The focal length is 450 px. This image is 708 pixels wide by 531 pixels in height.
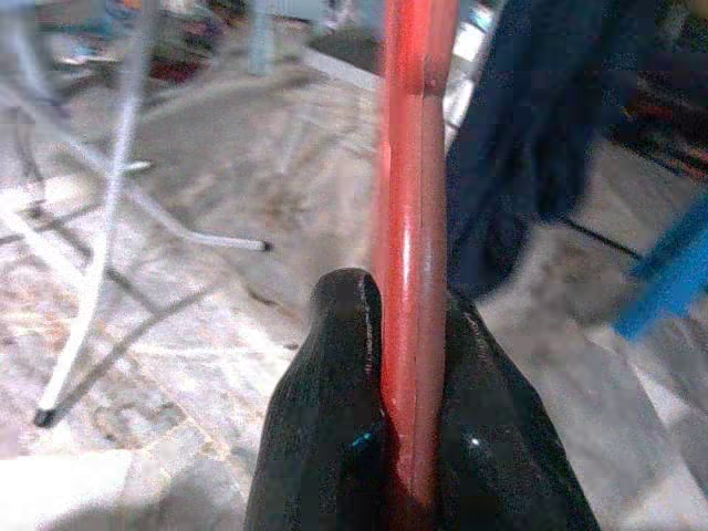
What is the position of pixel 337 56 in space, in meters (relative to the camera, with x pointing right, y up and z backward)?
(-0.045, 0.488, -1.048)

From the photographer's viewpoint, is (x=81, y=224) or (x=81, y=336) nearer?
(x=81, y=336)

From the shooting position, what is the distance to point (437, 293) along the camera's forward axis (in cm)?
6.3

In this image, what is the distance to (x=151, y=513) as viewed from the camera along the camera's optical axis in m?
0.72

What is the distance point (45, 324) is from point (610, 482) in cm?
117.6

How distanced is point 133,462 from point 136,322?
28.7 centimetres

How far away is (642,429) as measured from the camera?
3.214ft

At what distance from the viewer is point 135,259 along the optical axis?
3.387ft

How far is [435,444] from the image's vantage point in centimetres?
5.9

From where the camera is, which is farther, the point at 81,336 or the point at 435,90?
the point at 81,336

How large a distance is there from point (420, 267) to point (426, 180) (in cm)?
1.3

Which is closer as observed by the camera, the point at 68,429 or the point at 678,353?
the point at 68,429

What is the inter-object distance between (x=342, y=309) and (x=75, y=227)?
1213 mm

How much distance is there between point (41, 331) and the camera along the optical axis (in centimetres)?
89.6

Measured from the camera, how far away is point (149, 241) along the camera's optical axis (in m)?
1.07

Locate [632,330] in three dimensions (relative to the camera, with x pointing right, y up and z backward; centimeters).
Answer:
(58.0, -13.7, -94.2)

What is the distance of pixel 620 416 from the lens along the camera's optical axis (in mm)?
991
